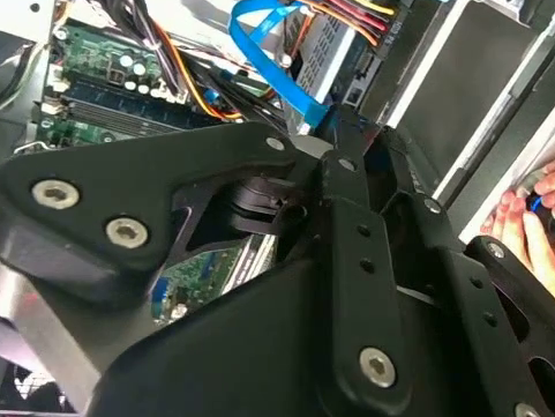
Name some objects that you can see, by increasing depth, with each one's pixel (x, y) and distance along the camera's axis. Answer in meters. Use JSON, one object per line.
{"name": "green circuit board", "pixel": [85, 52], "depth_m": 0.321}
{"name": "green circuit board", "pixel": [54, 132], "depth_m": 0.348}
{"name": "green circuit board", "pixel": [195, 282], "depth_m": 0.461}

